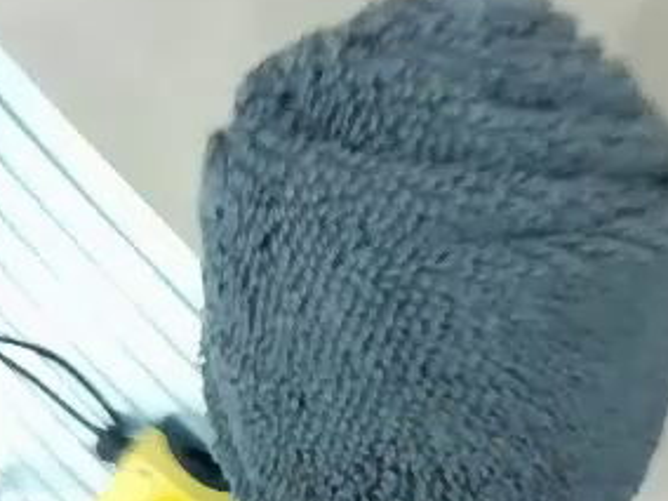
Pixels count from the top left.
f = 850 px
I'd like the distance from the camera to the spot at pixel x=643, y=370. 9.6 centimeters from the camera.
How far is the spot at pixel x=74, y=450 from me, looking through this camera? Looks like 58.2 centimeters.
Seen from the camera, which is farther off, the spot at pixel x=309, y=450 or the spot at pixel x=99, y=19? The spot at pixel x=99, y=19 is further away.
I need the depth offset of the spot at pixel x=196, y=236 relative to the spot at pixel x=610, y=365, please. My estimate is 24.5 centimeters.
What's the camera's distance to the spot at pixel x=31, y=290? 55.4 centimeters or so.
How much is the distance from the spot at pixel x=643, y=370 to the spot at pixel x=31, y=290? About 51.8 centimeters, straight-line.
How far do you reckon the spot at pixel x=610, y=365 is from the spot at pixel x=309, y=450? I'd say 3.6 centimeters.
